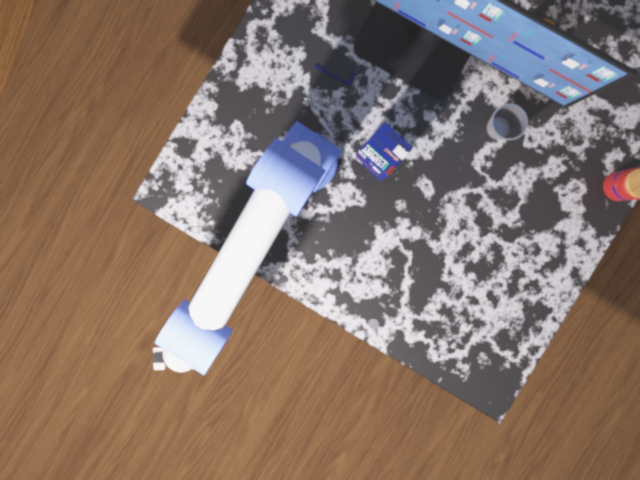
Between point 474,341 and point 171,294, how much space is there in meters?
1.028

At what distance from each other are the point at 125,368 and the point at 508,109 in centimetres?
136.5

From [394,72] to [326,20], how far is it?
174 mm

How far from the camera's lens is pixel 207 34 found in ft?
8.595

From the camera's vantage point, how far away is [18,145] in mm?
2624

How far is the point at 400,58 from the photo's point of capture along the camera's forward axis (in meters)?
1.892

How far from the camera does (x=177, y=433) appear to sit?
2636 mm

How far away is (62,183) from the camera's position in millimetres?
2626

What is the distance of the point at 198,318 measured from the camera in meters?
1.579

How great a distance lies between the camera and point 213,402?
2.635 meters

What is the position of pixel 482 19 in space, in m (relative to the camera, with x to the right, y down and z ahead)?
(0.262, -0.356, 1.514)

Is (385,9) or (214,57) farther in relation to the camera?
(214,57)

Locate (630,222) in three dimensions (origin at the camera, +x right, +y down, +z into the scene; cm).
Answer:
(87.0, -4.9, 262.7)

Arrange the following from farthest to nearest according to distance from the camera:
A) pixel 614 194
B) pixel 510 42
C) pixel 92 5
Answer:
pixel 92 5 > pixel 614 194 > pixel 510 42

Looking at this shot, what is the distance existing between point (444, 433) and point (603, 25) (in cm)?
124.5

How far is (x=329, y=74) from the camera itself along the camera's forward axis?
1.898 m

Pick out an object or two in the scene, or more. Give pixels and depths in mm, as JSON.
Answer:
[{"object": "box", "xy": [383, 152], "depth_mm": 1689}]

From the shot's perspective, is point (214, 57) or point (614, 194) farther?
point (214, 57)
